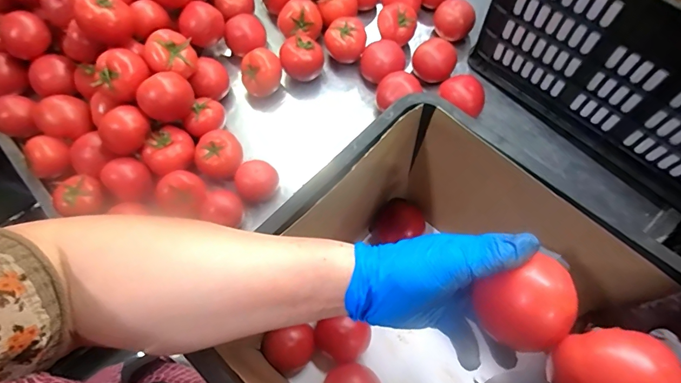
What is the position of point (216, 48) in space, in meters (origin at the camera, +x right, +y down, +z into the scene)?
(-0.232, -0.267, 0.741)

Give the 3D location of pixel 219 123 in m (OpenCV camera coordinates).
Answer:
(-0.201, -0.114, 0.661)

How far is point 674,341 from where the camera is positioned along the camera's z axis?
261mm

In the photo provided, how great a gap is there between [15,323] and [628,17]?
672 mm

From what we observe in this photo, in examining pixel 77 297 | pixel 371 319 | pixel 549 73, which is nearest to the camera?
pixel 77 297

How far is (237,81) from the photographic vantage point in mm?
768

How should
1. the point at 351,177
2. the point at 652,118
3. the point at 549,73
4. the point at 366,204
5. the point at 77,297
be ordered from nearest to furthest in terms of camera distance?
the point at 77,297 < the point at 351,177 < the point at 366,204 < the point at 652,118 < the point at 549,73

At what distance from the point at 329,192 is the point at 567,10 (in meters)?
0.450

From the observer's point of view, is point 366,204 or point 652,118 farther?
point 652,118

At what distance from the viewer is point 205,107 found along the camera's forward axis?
0.641 metres

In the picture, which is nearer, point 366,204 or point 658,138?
point 366,204

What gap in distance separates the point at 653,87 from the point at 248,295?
0.594 meters

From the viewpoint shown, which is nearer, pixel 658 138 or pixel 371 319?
pixel 371 319

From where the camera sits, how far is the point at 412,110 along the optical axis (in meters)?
0.404

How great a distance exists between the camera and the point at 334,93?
73.0cm

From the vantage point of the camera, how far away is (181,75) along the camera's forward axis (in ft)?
2.026

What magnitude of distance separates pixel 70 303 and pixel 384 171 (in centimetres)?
32.9

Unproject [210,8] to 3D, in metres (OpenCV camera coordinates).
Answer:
(-0.220, -0.308, 0.669)

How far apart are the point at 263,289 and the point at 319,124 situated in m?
0.504

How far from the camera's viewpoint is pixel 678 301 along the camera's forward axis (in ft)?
1.074

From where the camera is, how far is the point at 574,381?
0.790ft

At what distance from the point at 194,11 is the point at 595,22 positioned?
0.609 m

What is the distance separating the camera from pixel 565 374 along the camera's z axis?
24.6 centimetres
